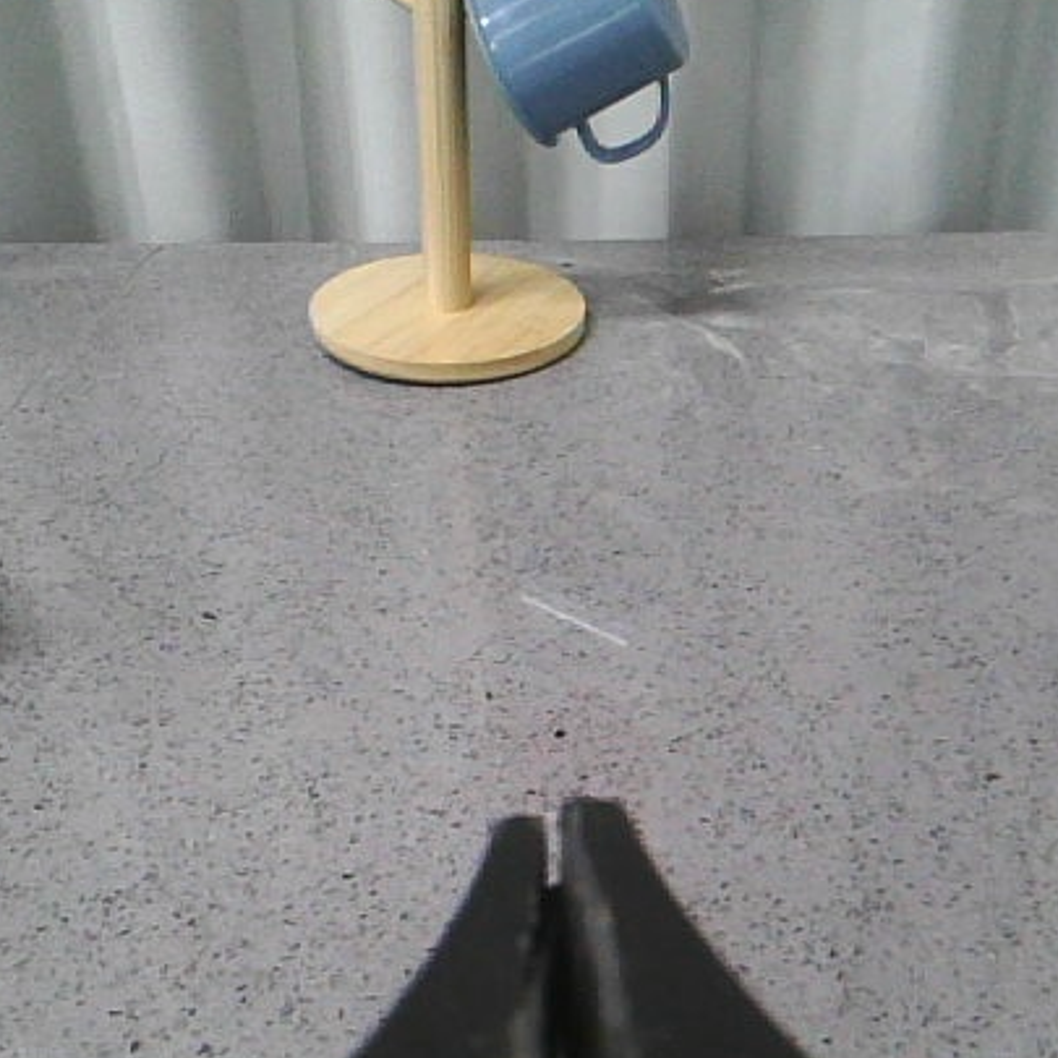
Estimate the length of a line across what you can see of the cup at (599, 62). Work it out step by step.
True span ≈ 7.8 cm
Opposite edges: (489, 62), (683, 62)
Apparent span = 683 - 489 = 194 px
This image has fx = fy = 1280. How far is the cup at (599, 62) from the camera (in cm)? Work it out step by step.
Distance from the camera = focal length · true span / apparent span = 1280 · 7.8 / 194 = 51.5 cm
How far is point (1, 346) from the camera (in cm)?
59.0
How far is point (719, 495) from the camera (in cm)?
46.7
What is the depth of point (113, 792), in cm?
33.8
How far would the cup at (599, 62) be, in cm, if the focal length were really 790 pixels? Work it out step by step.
Distance from the camera = focal length · true span / apparent span = 790 · 7.8 / 194 = 31.8 cm
